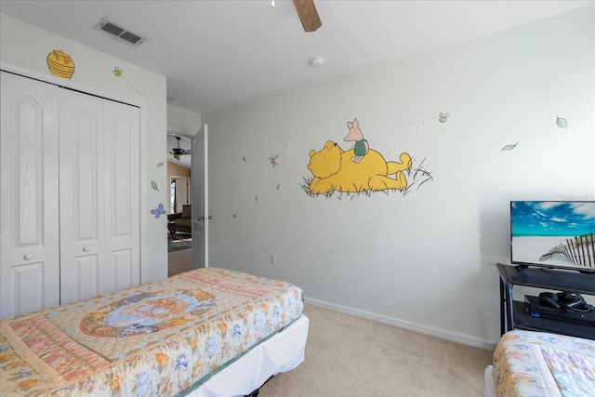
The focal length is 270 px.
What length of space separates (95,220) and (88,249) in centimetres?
25

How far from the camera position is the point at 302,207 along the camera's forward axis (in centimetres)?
320

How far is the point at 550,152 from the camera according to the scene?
2012mm

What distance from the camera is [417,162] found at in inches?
98.0

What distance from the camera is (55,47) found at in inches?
87.7

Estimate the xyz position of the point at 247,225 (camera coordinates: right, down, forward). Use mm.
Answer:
(-666, 361, 3672)

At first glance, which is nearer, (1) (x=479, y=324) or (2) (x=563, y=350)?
(2) (x=563, y=350)

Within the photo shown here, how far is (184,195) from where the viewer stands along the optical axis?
10.6 metres

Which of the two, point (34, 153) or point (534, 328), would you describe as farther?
point (34, 153)

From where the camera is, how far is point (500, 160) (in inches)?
85.2

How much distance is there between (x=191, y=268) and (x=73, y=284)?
8.12 feet

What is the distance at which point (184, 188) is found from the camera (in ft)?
34.7

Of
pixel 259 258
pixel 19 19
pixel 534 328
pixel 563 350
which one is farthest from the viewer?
pixel 259 258

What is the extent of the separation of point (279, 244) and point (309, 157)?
3.70 ft

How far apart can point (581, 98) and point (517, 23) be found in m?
0.71

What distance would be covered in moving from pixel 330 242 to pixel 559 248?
5.96 feet

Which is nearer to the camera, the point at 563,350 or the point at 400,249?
the point at 563,350

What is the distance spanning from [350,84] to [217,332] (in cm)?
256

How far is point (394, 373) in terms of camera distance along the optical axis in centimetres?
190

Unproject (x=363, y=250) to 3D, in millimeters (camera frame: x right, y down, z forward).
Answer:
(673, 527, 2779)

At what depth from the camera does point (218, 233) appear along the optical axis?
13.2 ft

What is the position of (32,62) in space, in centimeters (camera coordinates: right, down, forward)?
(-204, -104, 211)

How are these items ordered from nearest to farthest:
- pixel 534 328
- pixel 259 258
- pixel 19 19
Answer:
pixel 534 328, pixel 19 19, pixel 259 258
